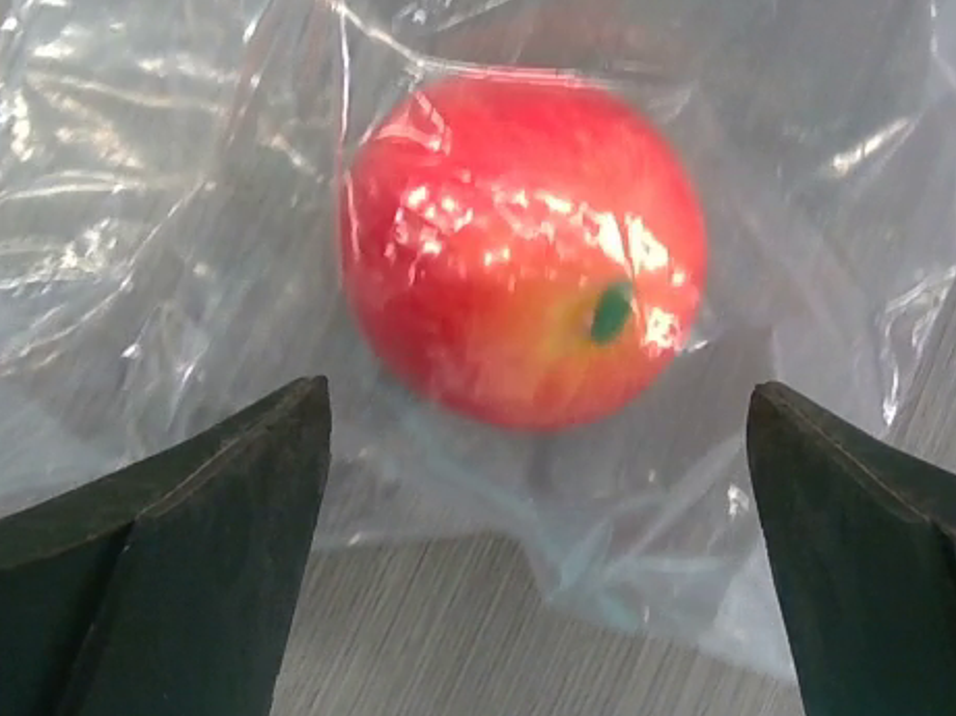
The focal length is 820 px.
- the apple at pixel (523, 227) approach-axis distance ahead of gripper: 3.0 cm.
